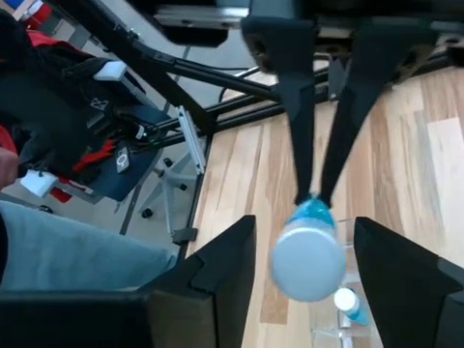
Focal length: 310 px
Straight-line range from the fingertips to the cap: 23 mm.
